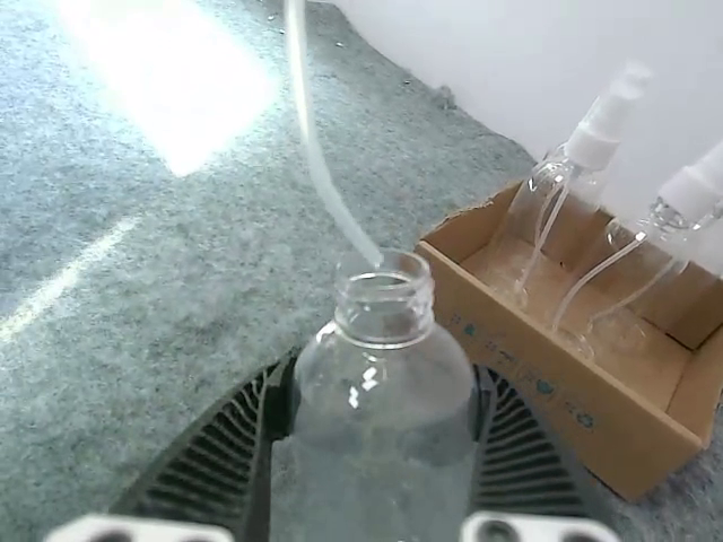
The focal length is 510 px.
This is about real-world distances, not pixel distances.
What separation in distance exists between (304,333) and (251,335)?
2.8cm

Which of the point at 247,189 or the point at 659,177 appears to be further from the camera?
the point at 659,177

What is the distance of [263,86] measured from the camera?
482 millimetres

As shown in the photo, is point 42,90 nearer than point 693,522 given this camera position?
No

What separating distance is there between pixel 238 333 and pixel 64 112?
234mm

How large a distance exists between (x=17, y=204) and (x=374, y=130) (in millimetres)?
292

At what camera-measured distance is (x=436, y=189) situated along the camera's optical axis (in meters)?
0.42

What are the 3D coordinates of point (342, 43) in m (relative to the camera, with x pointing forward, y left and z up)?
(0.628, 0.036, 0.282)

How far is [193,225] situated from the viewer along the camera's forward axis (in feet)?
1.02

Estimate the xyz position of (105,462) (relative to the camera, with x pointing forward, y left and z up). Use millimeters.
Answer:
(198, 103, -74)

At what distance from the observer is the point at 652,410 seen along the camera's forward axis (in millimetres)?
218

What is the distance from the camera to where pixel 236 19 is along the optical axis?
59.2 centimetres

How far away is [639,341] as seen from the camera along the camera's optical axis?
34.0cm

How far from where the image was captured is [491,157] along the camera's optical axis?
498mm

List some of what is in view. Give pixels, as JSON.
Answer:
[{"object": "open bottle", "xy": [384, 395]}]

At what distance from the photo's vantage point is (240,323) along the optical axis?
0.26m

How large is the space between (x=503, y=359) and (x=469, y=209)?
97 millimetres
